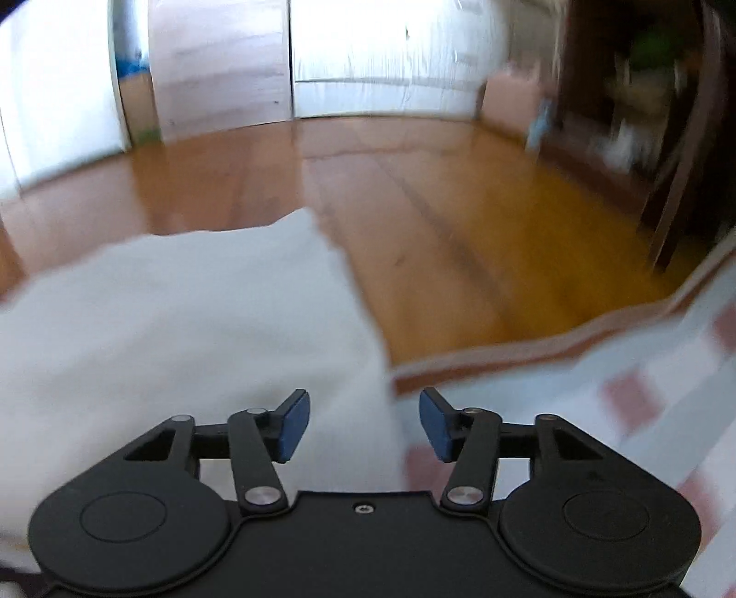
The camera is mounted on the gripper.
Check whether the distance from the camera to pixel (638, 418) is below 14 cm. Return a boolean. Answer: false
Which is farther out, pixel (495, 348) or pixel (586, 422)? Answer: pixel (495, 348)
how far between pixel (282, 81) and pixel (638, 418)
In centimetres, please. Leave out the unit. Answer: 115.8
Is pixel (457, 278) located more distant from the camera compared to pixel (479, 61)? Return a boolean. Answer: false
